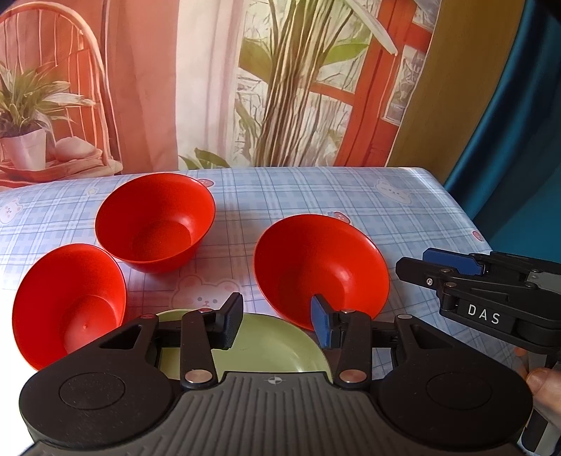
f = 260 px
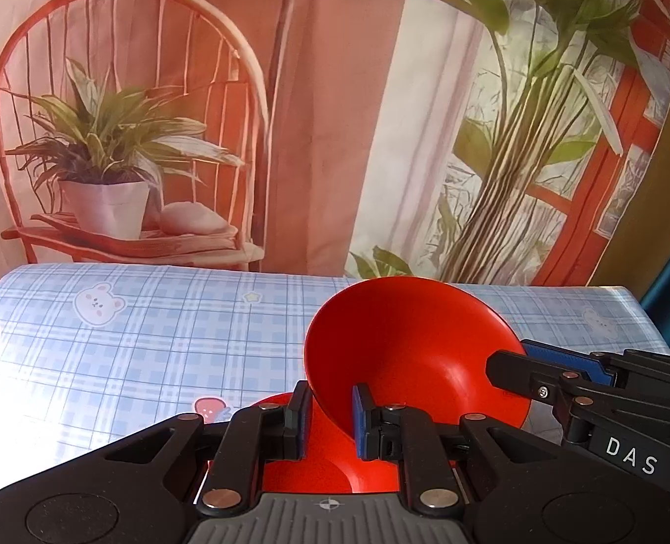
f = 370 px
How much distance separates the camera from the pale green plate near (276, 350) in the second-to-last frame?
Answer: 170 mm.
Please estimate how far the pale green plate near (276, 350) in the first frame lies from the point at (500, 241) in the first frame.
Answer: 443 mm.
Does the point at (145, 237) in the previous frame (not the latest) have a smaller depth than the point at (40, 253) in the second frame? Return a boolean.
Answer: True
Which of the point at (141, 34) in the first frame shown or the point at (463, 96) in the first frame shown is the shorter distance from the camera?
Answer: The point at (141, 34) in the first frame shown.
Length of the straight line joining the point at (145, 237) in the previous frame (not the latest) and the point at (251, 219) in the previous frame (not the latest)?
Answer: 115 mm.
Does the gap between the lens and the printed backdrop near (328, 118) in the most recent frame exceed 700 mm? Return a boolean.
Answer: False
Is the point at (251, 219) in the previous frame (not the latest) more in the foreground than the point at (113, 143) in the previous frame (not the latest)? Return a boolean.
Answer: True
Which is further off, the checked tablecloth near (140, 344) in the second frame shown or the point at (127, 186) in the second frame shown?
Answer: The point at (127, 186) in the second frame shown.
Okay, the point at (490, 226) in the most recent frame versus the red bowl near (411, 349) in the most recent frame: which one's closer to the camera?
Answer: The red bowl near (411, 349) in the most recent frame.
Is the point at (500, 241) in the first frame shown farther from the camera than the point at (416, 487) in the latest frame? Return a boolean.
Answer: True
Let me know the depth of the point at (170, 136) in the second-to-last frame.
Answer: 375 mm.
